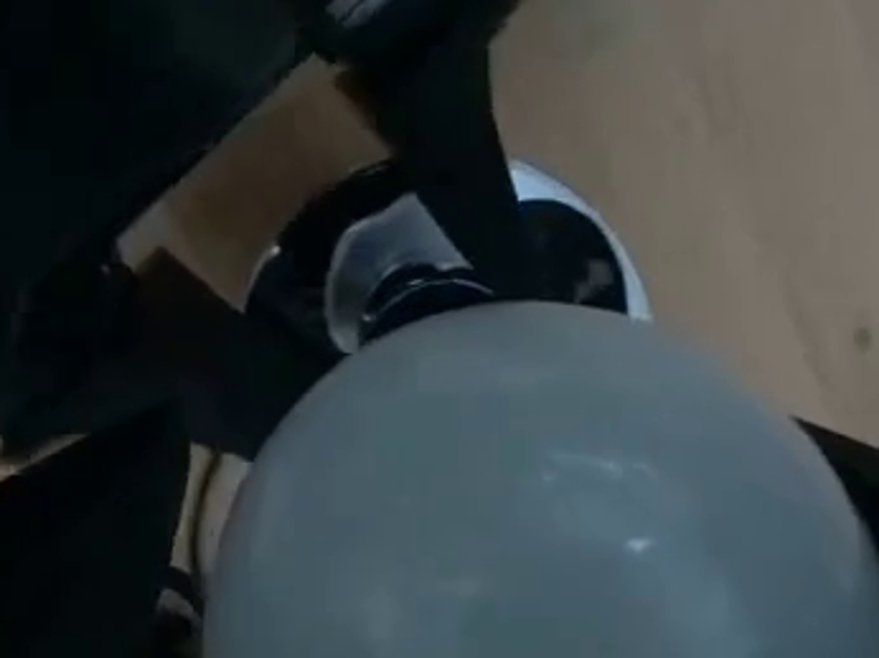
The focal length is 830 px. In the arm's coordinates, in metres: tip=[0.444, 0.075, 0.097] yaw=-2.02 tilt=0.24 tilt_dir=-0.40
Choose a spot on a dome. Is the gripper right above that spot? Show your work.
Dome: pixel (542, 524)
Going straight down, the gripper lands at: (463, 427)
Error right in the picture ~ 0.002 m
Error up in the picture ~ 0.004 m
Picture right, in the arm's axes = (cos(yaw), sin(yaw)) = (cos(-2.02), sin(-2.02)) = (-0.434, -0.901)
Picture up, in the arm's axes = (-sin(yaw), cos(yaw)) = (0.901, -0.434)
Move = error right * picture right + error up * picture up = 0.002 * (-0.434, -0.901) + 0.004 * (0.901, -0.434) = (0.003, -0.004) m
New position = tip + move = (0.444, 0.075) + (0.003, -0.004) = (0.447, 0.071) m
Length of the move = sqrt(0.003**2 + (-0.004)**2) = 0.005 m
Lined up (within 0.02 m)? 0.005 < 0.02, so yes
